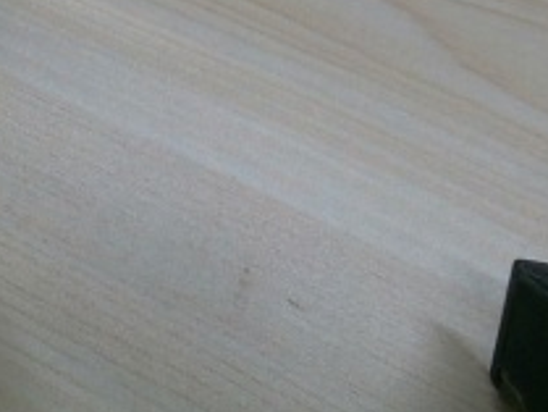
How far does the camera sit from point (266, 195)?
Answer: about 4.6 inches
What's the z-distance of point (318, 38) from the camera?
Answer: about 5.6 inches
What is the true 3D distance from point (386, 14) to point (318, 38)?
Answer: about 0.8 inches
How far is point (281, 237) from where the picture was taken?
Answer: about 4.5 inches
